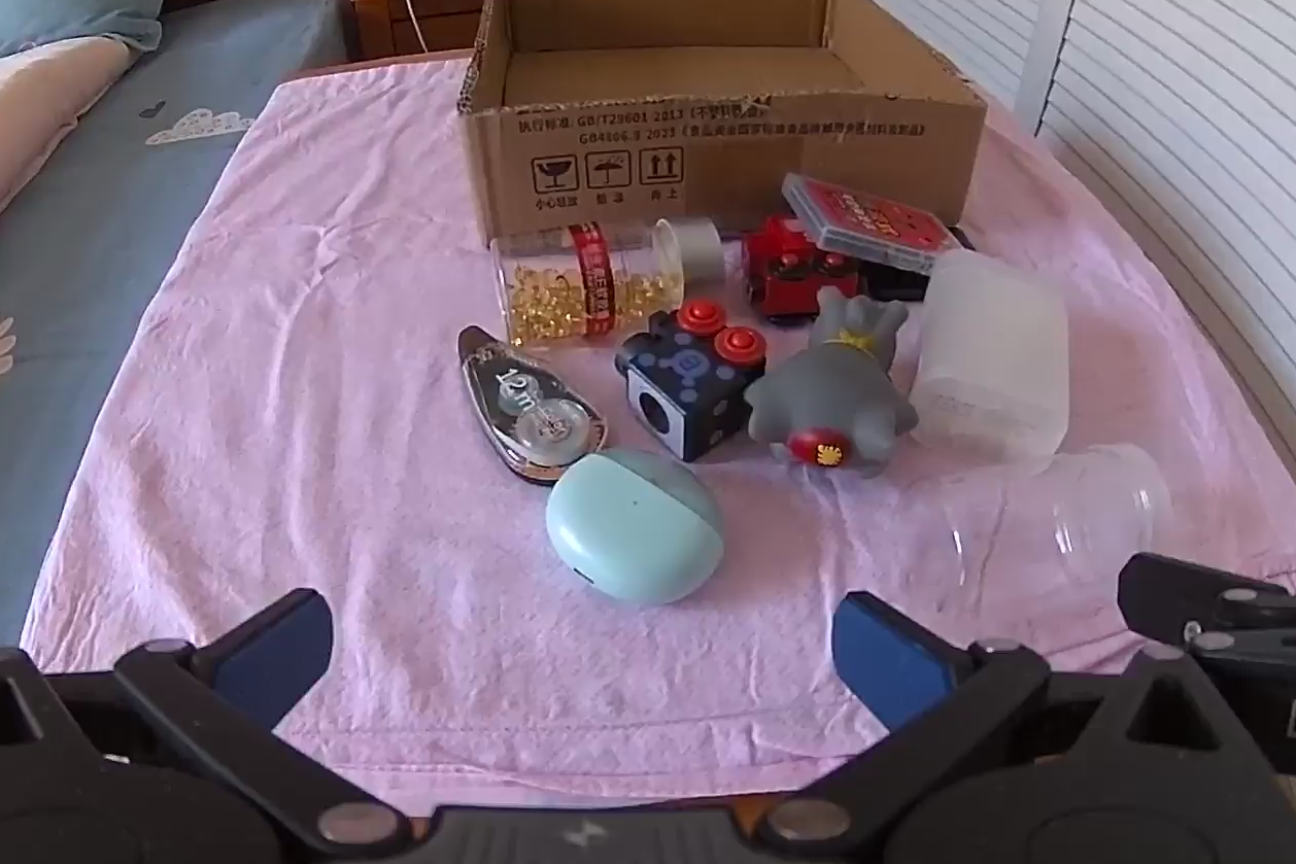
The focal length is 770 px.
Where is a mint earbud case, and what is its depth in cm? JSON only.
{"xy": [634, 527], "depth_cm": 23.8}
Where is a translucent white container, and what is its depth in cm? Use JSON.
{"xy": [993, 363], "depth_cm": 25.7}
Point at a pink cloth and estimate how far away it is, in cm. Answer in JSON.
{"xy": [346, 363], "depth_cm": 32.4}
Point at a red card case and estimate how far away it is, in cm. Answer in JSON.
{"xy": [871, 217], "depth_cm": 32.1}
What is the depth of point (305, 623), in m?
0.127
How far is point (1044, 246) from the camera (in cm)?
36.8
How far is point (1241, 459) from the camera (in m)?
0.258
